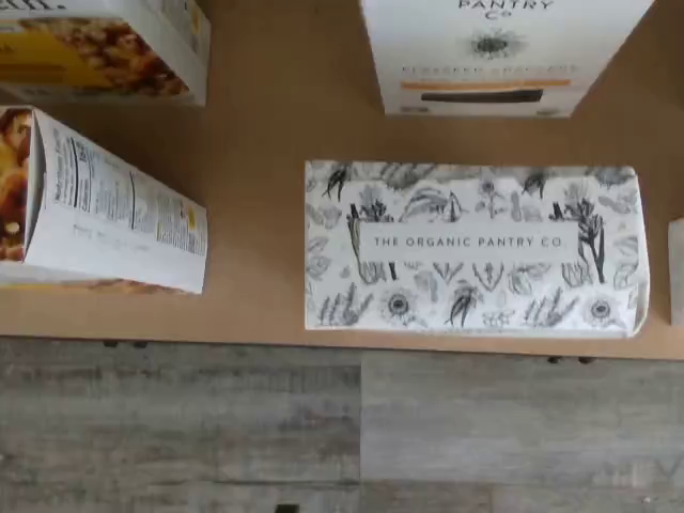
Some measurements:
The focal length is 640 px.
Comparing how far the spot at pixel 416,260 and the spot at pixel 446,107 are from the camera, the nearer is the spot at pixel 416,260.
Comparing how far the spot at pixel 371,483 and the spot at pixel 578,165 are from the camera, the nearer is the spot at pixel 578,165.
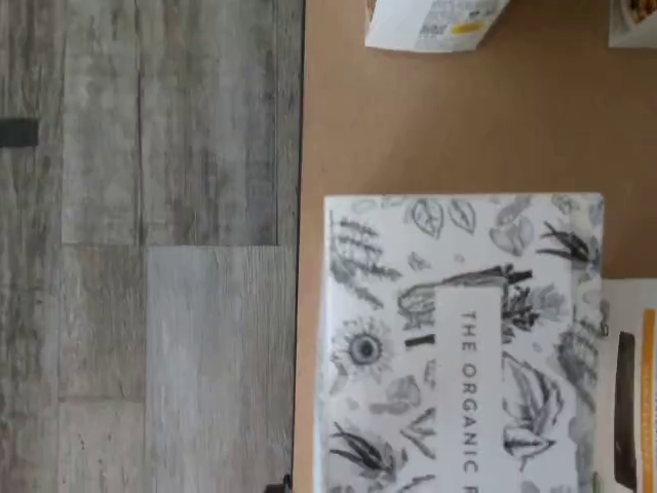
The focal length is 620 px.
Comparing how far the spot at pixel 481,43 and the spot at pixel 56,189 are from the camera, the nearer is the spot at pixel 481,43.
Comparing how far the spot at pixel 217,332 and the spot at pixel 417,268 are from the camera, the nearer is the spot at pixel 417,268.
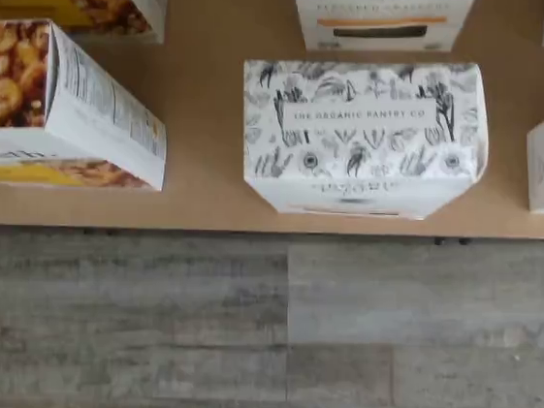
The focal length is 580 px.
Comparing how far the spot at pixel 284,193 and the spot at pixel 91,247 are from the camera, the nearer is the spot at pixel 284,193.
